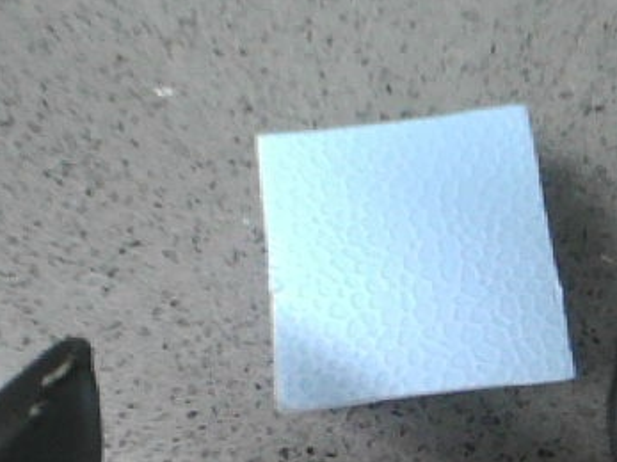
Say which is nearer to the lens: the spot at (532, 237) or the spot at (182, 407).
In the depth comparison of the spot at (532, 237) and the spot at (182, 407), the closer one is the spot at (532, 237).

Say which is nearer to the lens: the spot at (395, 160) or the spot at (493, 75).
Measured from the camera, the closer of the spot at (395, 160) and the spot at (493, 75) is the spot at (395, 160).

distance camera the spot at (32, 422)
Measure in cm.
Along the camera's viewing axis, the spot at (32, 422) is 9.1 centimeters out.

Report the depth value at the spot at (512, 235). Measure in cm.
From the lens, the spot at (512, 235) is about 18.3 centimeters away.

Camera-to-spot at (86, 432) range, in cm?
Seen from the camera, the spot at (86, 432) lies at a depth of 10.2 centimeters.

